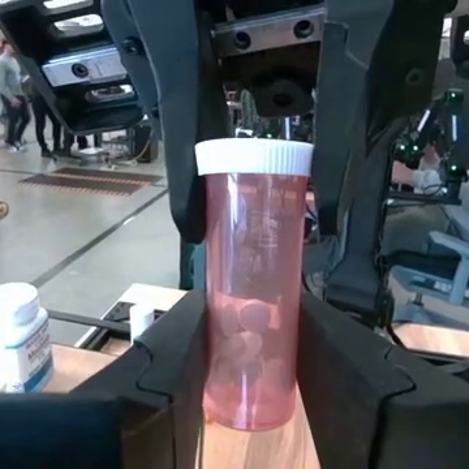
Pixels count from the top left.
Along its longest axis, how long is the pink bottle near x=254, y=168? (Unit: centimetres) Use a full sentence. The true length of the pink bottle near x=254, y=168, not its pixel size, is 6.3 centimeters.
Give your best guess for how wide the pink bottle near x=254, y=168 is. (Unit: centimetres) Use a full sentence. The pink bottle near x=254, y=168 is approximately 2.1 centimeters in width.
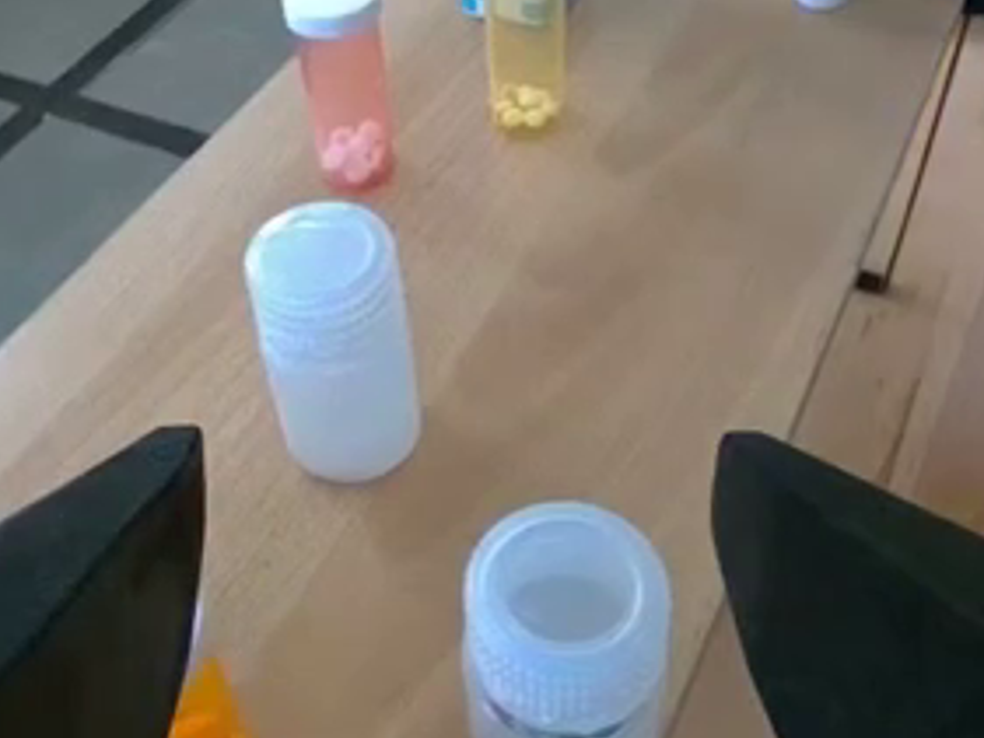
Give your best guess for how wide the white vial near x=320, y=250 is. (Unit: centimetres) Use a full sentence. The white vial near x=320, y=250 is approximately 3.2 centimeters in width.
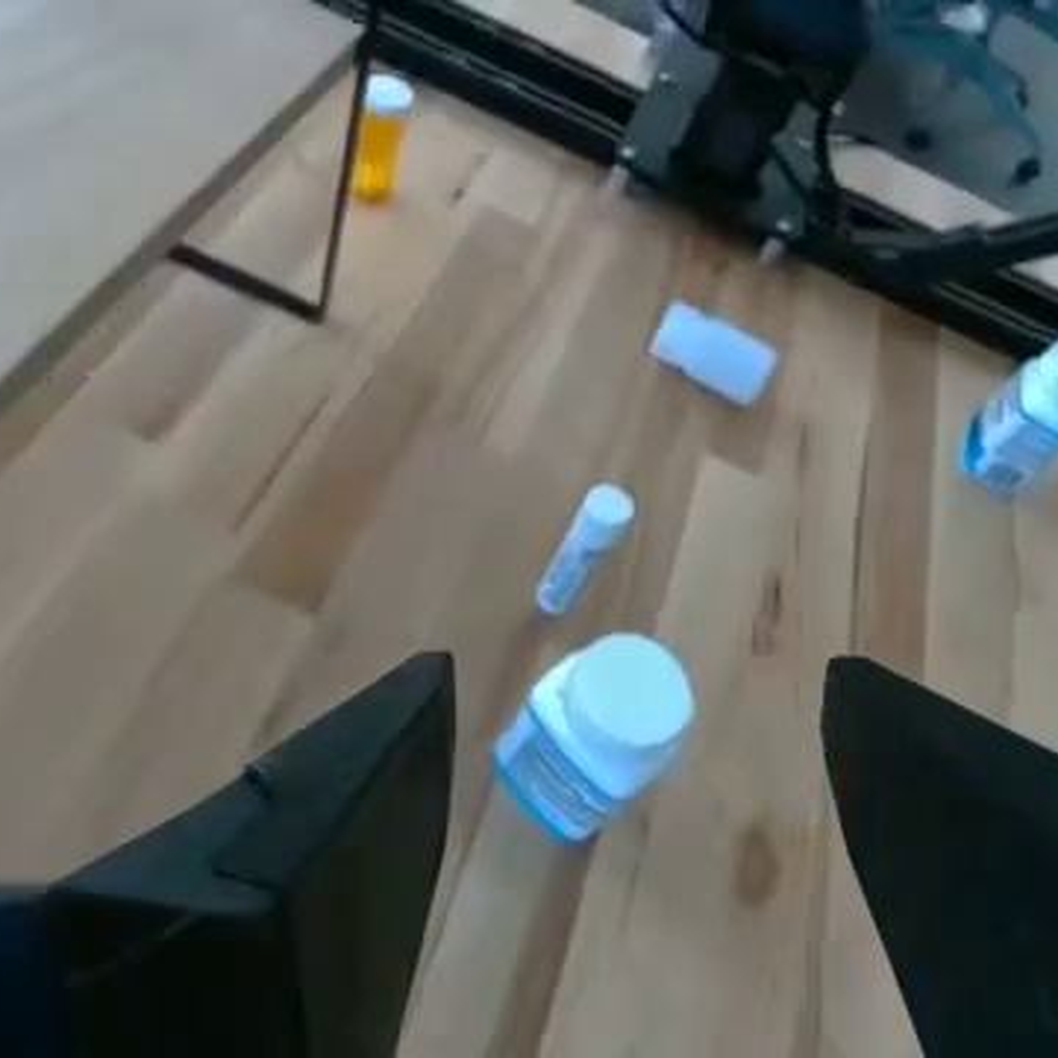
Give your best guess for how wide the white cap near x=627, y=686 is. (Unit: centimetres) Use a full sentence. The white cap near x=627, y=686 is approximately 4.1 centimeters in width.
